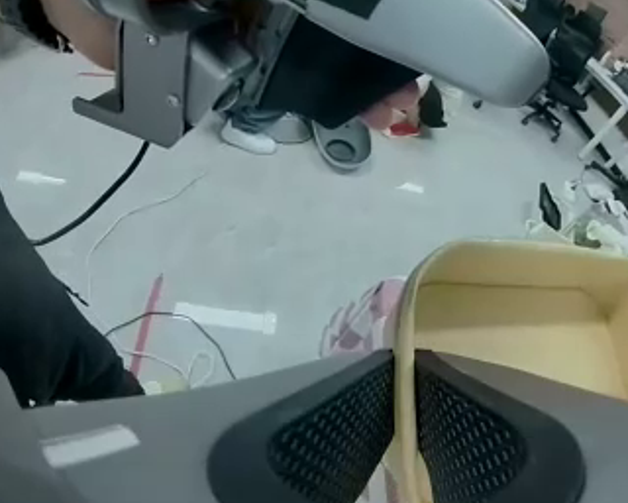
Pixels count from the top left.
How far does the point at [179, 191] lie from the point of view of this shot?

around 125.7 cm

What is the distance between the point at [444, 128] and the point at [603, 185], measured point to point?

around 163.2 cm

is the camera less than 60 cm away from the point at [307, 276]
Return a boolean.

false

